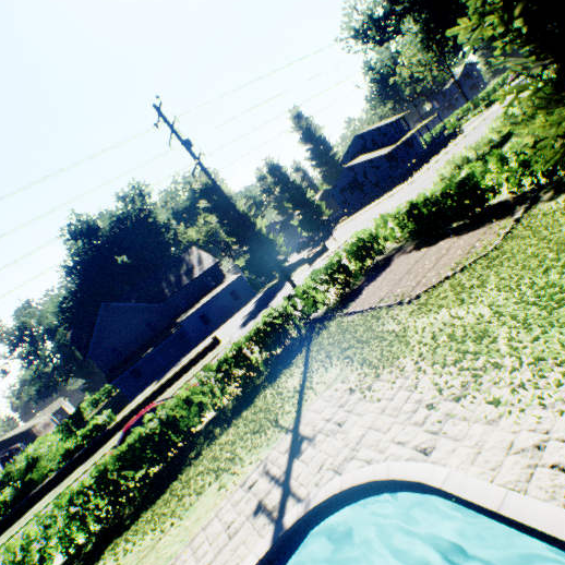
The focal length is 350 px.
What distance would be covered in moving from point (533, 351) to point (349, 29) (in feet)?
90.6

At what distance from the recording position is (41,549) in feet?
34.8

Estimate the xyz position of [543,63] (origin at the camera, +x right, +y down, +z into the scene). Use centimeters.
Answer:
(551, -459, 727)

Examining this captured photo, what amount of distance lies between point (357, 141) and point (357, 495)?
6434cm

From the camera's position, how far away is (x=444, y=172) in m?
20.8

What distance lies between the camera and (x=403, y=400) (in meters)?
6.74

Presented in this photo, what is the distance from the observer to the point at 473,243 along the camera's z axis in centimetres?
1132

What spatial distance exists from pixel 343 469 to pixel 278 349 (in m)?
9.78

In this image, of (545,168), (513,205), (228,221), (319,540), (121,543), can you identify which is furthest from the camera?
(228,221)

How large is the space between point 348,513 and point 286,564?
1375 mm

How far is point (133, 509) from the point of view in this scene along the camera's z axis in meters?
11.4

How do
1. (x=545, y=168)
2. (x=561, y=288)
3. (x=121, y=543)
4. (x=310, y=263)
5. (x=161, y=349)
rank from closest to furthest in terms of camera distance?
(x=561, y=288) → (x=545, y=168) → (x=121, y=543) → (x=310, y=263) → (x=161, y=349)

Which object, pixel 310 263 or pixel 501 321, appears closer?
pixel 501 321

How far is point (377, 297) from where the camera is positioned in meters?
13.2

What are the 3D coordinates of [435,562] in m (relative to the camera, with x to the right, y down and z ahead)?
(2.71, 4.95, 5.79)

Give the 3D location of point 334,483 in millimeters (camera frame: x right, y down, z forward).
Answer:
(926, 3579, 5979)

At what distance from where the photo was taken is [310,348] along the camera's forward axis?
13240mm

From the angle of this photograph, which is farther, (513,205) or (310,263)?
(310,263)

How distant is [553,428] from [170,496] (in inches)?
394

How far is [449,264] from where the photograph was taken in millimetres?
11177

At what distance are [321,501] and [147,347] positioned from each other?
41780 millimetres

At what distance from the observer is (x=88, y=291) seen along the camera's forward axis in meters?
57.9
